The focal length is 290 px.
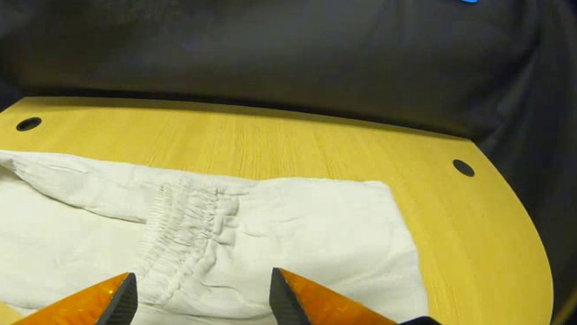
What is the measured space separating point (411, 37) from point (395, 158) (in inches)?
9.96

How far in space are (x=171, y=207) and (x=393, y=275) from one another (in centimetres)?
22.7

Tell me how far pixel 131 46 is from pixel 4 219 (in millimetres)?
378

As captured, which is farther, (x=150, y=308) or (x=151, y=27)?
(x=151, y=27)

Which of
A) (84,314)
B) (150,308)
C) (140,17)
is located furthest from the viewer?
(140,17)

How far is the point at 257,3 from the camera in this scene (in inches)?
14.92

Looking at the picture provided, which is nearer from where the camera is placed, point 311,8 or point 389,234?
point 389,234

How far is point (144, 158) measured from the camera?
0.35 meters

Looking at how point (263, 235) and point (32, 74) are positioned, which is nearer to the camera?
point (263, 235)

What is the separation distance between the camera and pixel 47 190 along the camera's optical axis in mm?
238

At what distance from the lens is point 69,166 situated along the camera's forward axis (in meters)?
0.26

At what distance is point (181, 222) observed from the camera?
0.23 meters

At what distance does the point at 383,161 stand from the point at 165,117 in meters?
0.39

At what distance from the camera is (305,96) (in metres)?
0.51

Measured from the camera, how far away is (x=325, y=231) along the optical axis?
11.11 inches

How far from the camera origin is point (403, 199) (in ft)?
1.29

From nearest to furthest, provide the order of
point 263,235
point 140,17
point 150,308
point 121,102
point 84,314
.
point 84,314 → point 150,308 → point 263,235 → point 140,17 → point 121,102

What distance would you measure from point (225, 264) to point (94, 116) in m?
0.40

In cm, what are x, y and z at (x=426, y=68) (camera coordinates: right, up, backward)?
(29.1, 19.9, -48.3)

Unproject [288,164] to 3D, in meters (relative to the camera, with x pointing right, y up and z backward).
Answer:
(0.000, -0.003, -0.413)

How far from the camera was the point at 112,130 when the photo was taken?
39.1 centimetres

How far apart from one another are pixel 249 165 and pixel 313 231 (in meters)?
0.16

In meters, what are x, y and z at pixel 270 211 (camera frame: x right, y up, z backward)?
(-0.017, -0.058, -0.290)
